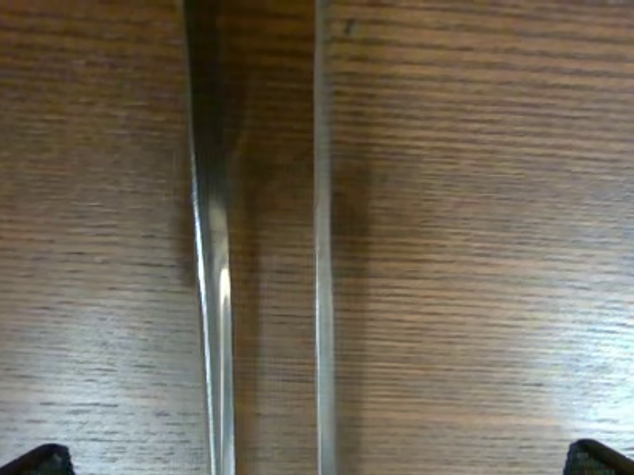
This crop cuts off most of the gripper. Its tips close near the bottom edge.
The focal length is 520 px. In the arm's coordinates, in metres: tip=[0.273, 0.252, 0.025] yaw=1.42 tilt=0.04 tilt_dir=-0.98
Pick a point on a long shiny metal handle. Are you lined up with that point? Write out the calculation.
Long shiny metal handle: pixel (210, 181)
Spot straight below the gripper: (323, 358)
Offset right in the picture ≈ -0.023 m
Offset up in the picture ≈ 0.044 m
Picture right, in the arm's axes = (cos(yaw), sin(yaw)) = (cos(1.42), sin(1.42)) = (0.150, 0.989)
Picture up, in the arm's axes = (-sin(yaw), cos(yaw)) = (-0.989, 0.150)
Move = offset right × picture right + offset up × picture up = -0.023 × (0.150, 0.989) + 0.044 × (-0.989, 0.150) = (-0.047, -0.016) m
Target = tip + move = (0.273, 0.252) + (-0.047, -0.016) = (0.226, 0.236) m
Length of the move = √((-0.047)² + (-0.016)²) = 0.050 m
Lined up (within 0.02 m)? 0.050 ≥ 0.02, so no
